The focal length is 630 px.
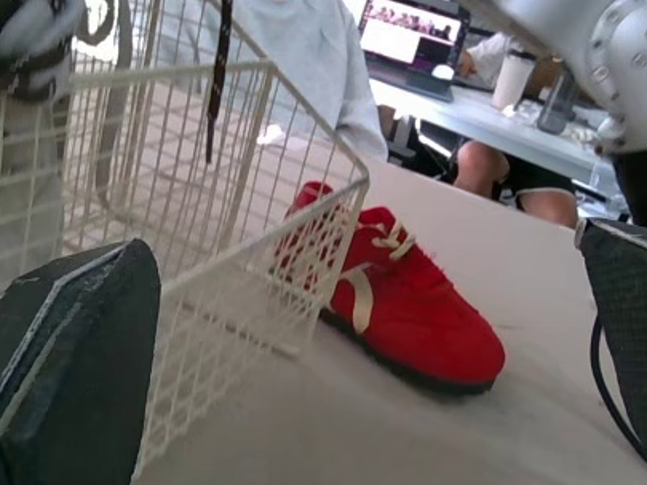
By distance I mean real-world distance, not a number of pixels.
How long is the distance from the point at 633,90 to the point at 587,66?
0.020 m

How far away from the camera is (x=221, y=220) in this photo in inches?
14.39

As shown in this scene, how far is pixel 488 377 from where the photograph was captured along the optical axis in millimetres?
350

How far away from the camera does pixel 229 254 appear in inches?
8.88

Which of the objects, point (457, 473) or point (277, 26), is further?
point (277, 26)

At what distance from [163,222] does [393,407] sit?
0.545 feet

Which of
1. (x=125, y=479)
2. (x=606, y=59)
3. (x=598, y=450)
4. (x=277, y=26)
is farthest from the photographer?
(x=277, y=26)

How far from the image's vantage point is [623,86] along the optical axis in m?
0.249

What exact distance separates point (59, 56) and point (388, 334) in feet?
0.790

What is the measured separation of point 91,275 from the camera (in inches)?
3.00

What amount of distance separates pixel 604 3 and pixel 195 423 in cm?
24.2

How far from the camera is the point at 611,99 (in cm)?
25.5

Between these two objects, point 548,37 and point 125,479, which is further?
point 548,37

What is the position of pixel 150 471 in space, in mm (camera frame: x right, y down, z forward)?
(-68, 90, 251)

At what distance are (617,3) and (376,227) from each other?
0.175 metres

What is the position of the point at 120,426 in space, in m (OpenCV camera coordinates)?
(-0.025, 0.023, 0.079)

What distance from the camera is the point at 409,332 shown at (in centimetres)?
35.2

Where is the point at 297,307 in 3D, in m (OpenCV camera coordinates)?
(-0.014, 0.035, 0.353)

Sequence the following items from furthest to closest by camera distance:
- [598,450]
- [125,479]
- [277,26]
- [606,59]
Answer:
[277,26]
[598,450]
[606,59]
[125,479]

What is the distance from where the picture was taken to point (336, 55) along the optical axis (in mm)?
1061

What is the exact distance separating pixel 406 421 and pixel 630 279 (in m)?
0.250

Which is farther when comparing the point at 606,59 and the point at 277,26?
the point at 277,26

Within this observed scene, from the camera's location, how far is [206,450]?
0.269m
